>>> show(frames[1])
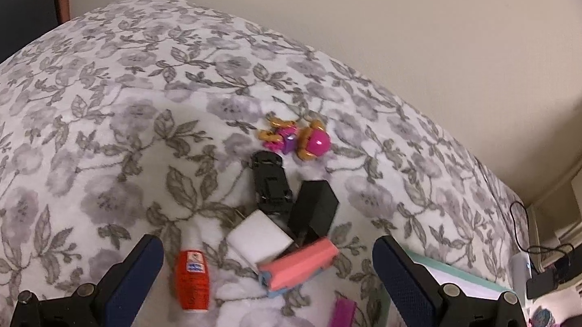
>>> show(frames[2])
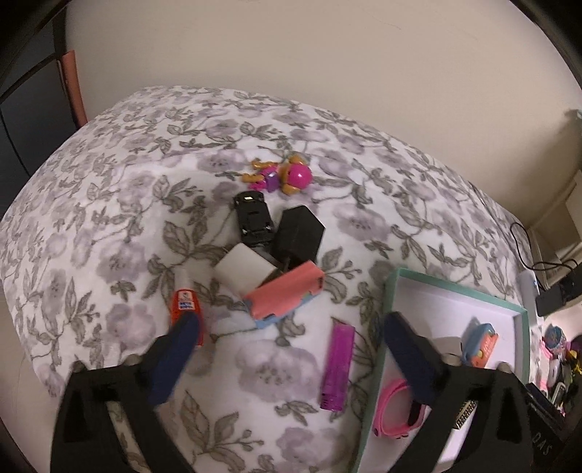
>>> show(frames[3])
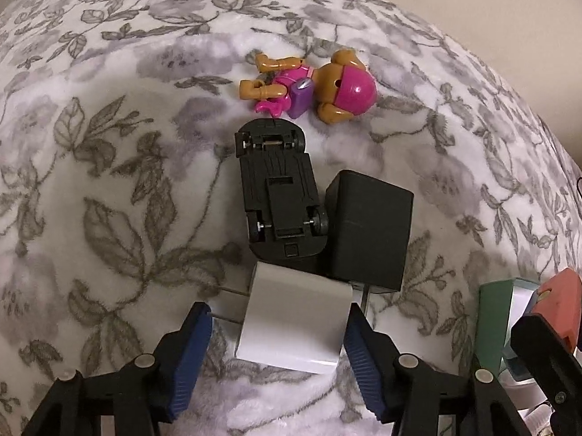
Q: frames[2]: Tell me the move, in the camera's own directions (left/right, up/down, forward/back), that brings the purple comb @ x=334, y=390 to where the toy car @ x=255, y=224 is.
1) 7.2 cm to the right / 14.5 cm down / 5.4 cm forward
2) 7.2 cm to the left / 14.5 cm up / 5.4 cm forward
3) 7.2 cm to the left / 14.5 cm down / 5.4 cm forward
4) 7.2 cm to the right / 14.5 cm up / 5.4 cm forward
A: 2
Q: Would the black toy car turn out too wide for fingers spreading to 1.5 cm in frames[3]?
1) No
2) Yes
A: 2
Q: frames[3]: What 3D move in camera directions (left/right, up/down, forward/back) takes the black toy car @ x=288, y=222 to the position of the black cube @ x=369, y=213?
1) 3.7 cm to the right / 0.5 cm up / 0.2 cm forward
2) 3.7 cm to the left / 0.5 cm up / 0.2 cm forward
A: 1
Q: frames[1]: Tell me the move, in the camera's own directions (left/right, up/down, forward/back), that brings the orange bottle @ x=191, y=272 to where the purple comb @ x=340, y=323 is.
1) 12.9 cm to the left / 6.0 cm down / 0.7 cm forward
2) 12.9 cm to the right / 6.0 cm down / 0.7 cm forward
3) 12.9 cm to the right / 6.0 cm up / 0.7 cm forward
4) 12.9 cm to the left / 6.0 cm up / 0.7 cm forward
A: 2
